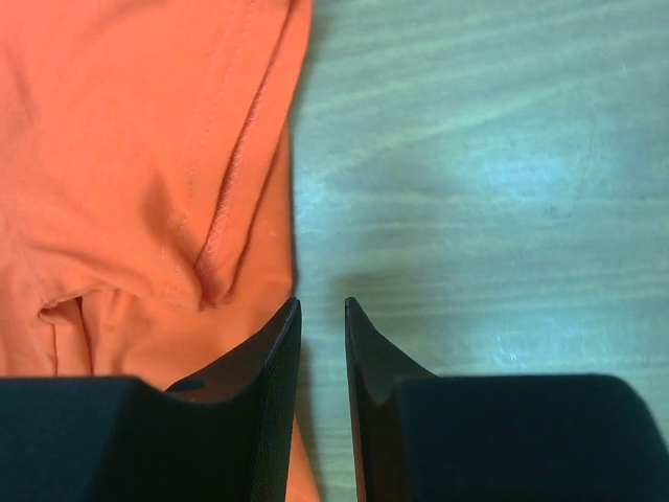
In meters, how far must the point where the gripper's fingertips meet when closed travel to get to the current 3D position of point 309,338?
0.039

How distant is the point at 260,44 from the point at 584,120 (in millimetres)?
126

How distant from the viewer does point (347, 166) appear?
0.169 m

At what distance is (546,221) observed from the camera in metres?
0.159

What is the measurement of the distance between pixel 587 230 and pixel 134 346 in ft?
0.665

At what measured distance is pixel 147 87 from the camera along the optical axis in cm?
16.8

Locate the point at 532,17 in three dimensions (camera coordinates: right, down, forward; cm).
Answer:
(7.2, -8.7, 14.9)

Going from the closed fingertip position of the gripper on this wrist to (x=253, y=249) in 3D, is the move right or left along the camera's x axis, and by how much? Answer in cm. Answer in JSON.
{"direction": "left", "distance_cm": 3.0}

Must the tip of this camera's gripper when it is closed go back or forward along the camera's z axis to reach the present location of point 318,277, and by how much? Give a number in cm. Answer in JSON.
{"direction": "forward", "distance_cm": 2.9}

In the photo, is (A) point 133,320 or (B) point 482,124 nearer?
(B) point 482,124

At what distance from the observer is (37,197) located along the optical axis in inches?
7.27

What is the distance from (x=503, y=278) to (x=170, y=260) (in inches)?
5.42

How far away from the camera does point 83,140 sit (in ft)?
0.580

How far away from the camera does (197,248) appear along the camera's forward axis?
175 millimetres

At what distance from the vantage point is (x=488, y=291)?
16.7 cm

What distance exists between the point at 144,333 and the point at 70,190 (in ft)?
0.236

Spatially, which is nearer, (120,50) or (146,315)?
(120,50)

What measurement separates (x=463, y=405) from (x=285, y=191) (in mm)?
148

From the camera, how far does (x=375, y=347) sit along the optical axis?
0.320 ft

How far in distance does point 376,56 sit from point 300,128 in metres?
0.041

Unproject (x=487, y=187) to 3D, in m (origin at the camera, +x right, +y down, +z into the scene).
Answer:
(0.059, -0.026, 0.161)

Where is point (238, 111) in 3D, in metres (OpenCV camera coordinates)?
(-0.039, -0.057, 0.164)

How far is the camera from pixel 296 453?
7.33 inches

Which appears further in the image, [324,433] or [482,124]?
[324,433]

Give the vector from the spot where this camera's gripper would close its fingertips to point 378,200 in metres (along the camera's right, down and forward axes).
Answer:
(0.023, -0.041, 0.020)
